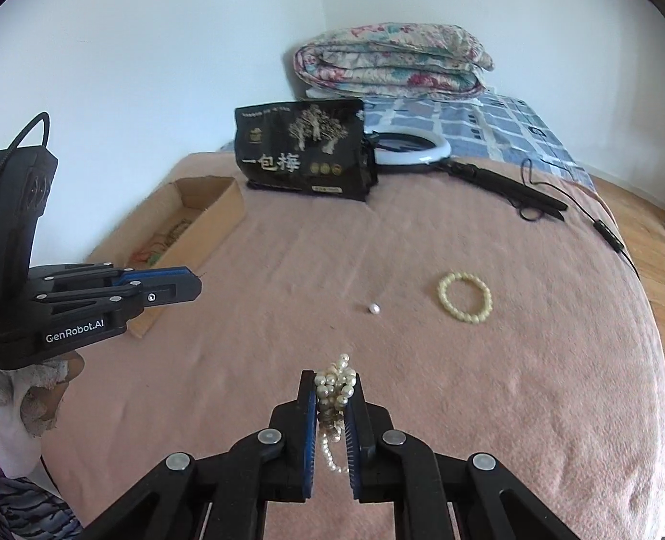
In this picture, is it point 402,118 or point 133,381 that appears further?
point 402,118

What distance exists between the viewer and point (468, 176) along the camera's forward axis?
43.9 centimetres

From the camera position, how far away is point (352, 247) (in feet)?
1.17

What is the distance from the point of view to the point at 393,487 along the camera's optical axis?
0.197ft

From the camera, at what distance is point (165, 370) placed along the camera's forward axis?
0.26 meters

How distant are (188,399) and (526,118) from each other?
126.2 cm

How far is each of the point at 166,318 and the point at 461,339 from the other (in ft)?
1.07

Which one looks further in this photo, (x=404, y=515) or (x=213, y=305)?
(x=213, y=305)

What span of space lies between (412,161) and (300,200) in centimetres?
19.9

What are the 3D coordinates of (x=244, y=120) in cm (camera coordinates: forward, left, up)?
(44.3, 14.5, 25.8)

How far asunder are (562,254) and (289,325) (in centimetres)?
36.3

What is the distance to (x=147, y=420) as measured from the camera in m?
0.22

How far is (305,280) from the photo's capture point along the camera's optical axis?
32.5 cm

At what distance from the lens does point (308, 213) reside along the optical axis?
0.42m

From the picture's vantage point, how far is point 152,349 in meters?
0.28

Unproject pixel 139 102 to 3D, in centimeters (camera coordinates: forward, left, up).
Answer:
(50.1, 44.3, 41.1)
